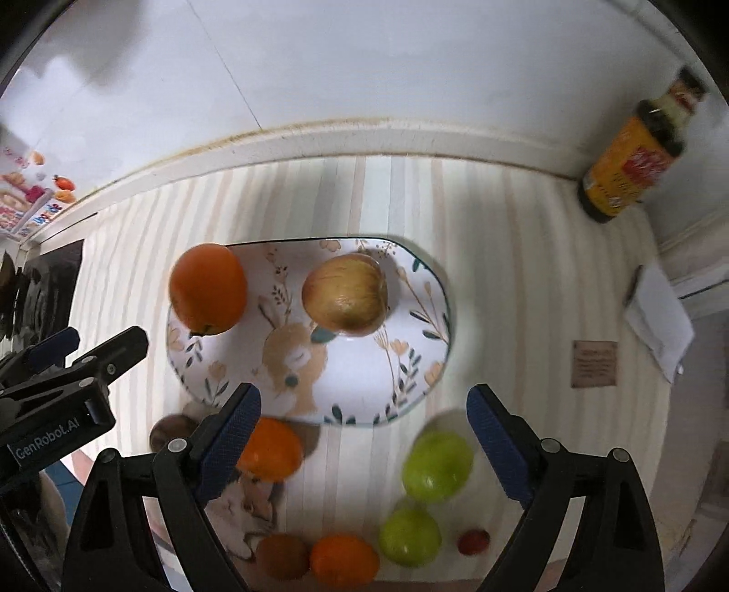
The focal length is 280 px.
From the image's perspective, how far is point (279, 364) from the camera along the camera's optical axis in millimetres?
245

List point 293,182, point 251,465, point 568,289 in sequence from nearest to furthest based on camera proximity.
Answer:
point 251,465 < point 568,289 < point 293,182

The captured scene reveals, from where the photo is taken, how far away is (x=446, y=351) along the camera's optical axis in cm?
21.0

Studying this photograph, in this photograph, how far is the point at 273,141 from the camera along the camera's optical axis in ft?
0.883

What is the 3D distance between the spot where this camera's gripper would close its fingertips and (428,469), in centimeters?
10.4

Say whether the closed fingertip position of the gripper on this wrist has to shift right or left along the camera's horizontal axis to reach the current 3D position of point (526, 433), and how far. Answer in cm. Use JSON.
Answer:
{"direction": "right", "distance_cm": 5.2}

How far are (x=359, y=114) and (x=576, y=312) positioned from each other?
12.02 inches

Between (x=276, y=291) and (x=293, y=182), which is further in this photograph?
(x=293, y=182)

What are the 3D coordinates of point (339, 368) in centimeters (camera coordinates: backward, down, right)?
(-23.9, 5.0, -2.0)

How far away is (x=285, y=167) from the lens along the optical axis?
0.299 m

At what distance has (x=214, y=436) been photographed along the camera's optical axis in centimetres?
7.4

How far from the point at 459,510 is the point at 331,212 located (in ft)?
1.064

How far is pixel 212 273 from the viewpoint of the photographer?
0.197m

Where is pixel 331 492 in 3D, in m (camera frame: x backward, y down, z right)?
(-0.223, 0.171, -0.029)

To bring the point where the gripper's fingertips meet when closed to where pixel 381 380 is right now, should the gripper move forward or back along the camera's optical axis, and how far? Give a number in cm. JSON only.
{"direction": "forward", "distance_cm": 10.2}

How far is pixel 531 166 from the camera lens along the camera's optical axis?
0.263 meters

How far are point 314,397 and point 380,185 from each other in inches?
8.73

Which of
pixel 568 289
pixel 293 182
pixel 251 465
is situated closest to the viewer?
pixel 251 465

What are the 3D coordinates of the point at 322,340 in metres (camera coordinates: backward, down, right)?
(-0.245, 0.026, -0.035)

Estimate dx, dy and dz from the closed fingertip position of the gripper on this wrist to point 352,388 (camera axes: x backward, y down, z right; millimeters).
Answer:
(-102, 30, -9)

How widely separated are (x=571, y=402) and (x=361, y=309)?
22.9 centimetres

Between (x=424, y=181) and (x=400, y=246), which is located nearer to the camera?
(x=400, y=246)

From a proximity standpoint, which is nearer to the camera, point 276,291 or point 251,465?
point 251,465

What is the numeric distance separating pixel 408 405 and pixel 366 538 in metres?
0.153

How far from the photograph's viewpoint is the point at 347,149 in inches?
11.20

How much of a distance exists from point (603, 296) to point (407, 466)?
273 mm

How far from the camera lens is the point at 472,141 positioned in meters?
0.250
